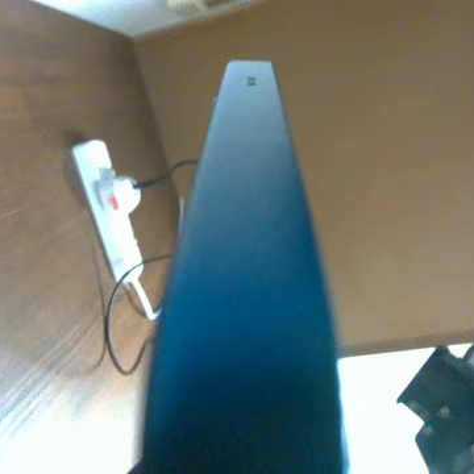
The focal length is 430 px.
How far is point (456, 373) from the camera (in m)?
0.313
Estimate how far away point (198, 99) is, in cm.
94.4
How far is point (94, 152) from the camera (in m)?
0.589
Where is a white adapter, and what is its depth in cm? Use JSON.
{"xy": [113, 196], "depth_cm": 58.0}
